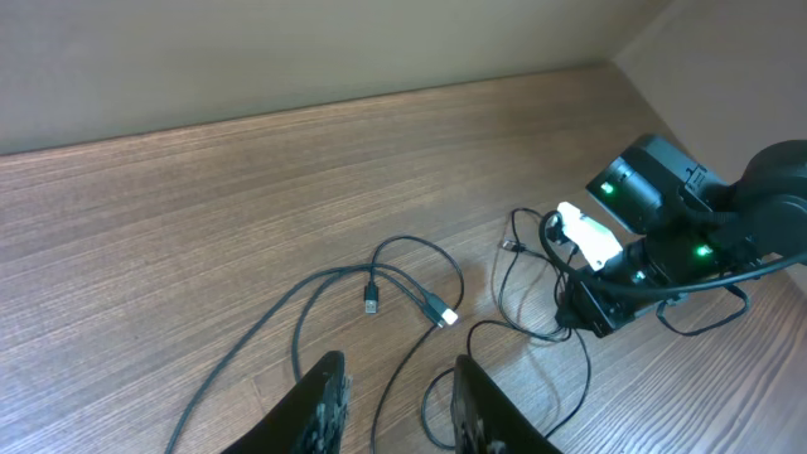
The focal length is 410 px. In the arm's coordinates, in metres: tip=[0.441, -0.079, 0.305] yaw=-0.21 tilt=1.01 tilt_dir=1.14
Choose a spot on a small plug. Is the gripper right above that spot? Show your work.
Small plug: pixel (371, 289)
Spot straight below the gripper: (280, 436)
Error right in the picture ≈ 0.075 m
Error up in the picture ≈ 0.146 m
Picture right, in the arm's axes = (cos(yaw), sin(yaw)) = (cos(-0.21), sin(-0.21)) = (0.978, -0.208)
Picture up, in the arm's axes = (-sin(yaw), cos(yaw)) = (0.208, 0.978)
Move = error right × picture right + error up × picture up = 0.075 × (0.978, -0.208) + 0.146 × (0.208, 0.978) = (0.104, 0.127) m
New position = tip + move = (0.441, -0.079) + (0.104, 0.127) = (0.545, 0.048) m
Distance to move = √(0.104² + 0.127²) = 0.164 m
Lined up (within 0.02 m)? 0.164 ≥ 0.02, so no
